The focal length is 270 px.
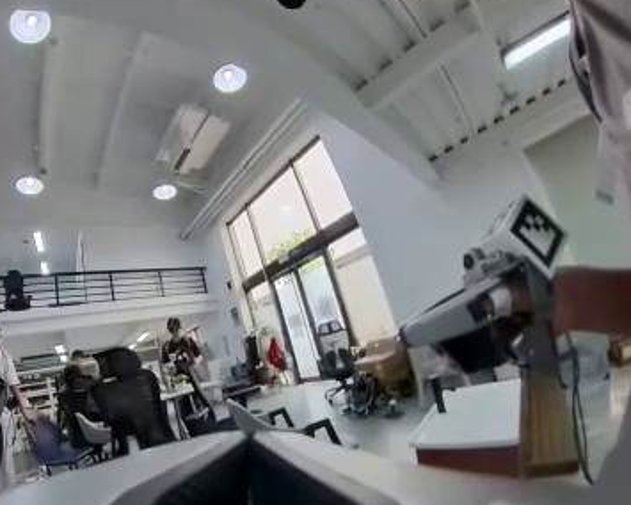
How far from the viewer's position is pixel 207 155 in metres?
5.536

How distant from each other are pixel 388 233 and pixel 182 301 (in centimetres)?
510.8

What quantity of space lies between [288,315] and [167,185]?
3975 mm

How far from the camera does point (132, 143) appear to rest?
498.2 centimetres

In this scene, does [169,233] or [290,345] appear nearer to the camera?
[290,345]

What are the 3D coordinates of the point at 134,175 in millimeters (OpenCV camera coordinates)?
(-4391, -2144, 5744)

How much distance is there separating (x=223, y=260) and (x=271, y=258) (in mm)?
1466

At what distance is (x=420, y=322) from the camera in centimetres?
24.5

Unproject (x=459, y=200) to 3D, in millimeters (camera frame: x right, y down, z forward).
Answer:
(1897, -718, 3546)

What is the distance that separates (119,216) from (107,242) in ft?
2.806

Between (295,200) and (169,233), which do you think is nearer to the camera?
(295,200)

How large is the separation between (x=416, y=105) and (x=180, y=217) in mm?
6799

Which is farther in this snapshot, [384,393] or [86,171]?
[86,171]

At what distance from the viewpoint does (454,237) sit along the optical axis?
140.51 inches

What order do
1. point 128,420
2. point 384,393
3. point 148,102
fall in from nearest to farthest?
point 128,420 < point 384,393 < point 148,102

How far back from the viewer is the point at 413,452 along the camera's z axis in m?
1.627

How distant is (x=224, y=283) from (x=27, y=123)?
5.875m

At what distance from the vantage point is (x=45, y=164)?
158.85 inches

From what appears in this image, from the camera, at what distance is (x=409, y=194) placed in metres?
3.952

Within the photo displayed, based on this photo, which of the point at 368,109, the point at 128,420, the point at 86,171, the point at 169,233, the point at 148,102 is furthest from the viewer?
the point at 169,233

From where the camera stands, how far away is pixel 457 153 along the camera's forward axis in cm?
355.7

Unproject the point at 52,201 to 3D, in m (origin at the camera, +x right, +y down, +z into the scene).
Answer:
(-6.216, -1.585, 4.631)

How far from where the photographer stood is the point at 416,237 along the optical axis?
3869 mm
